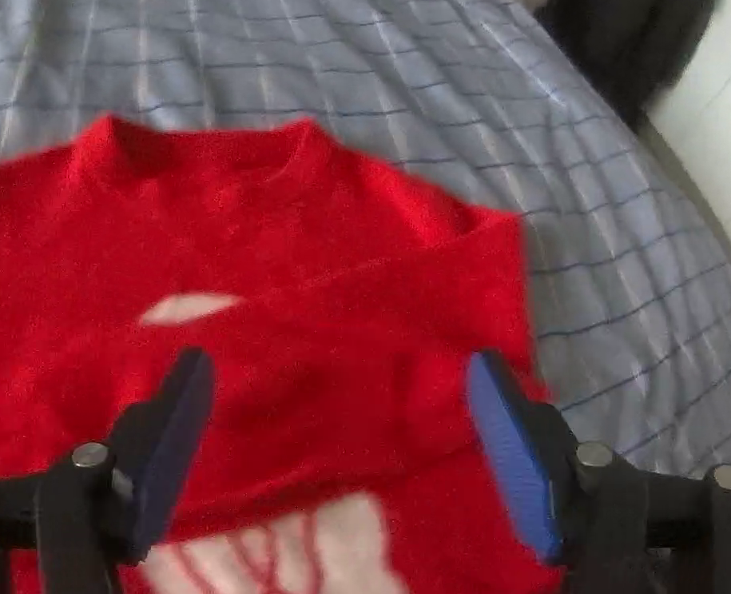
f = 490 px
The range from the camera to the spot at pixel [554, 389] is 29.9 cm.
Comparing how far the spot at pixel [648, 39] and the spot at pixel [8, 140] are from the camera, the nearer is the spot at pixel [8, 140].
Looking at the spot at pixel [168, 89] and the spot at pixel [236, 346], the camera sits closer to the spot at pixel [236, 346].
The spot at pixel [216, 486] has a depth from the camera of 19.7 cm.
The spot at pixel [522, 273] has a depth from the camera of 31.3 cm.
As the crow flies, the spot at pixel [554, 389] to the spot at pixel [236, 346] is 19.9 cm.
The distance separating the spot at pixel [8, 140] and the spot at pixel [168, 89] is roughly 12.4 cm.
